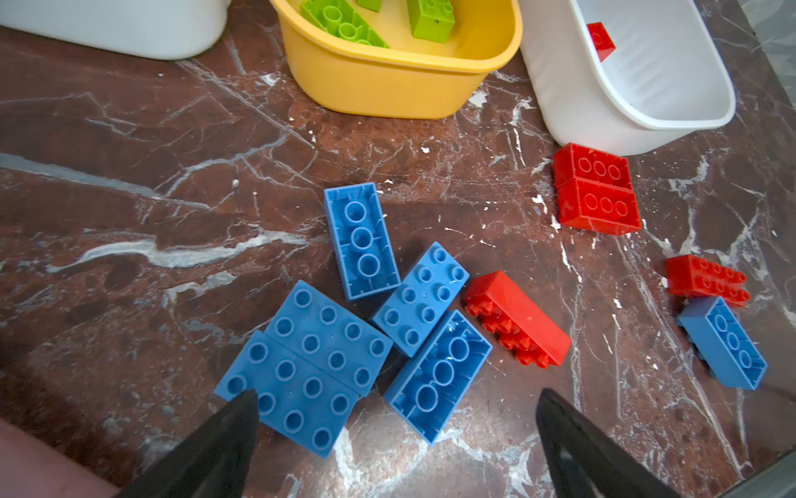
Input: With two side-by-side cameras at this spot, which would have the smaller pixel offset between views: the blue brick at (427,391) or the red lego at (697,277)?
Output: The red lego.
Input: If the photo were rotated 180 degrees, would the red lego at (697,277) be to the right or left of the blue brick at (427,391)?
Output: Left.
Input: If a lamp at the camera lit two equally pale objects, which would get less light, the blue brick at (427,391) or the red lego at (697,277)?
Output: The red lego.
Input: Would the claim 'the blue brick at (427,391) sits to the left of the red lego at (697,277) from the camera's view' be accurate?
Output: Yes.
